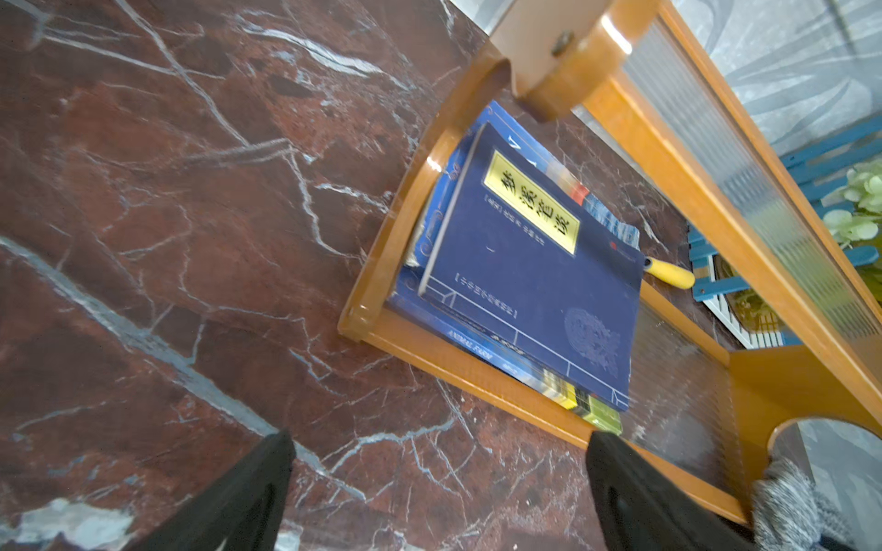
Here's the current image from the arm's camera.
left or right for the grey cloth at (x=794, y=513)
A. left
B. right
B. right
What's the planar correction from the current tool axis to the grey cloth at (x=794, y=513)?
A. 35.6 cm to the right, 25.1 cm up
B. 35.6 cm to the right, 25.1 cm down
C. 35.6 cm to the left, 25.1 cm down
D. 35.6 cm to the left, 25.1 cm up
B. 35.6 cm to the right, 25.1 cm down
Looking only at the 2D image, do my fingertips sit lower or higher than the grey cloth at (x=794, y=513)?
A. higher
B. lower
A. higher
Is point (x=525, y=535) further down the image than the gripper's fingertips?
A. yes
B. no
A. yes
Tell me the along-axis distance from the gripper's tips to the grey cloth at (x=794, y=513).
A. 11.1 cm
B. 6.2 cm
A. 11.1 cm
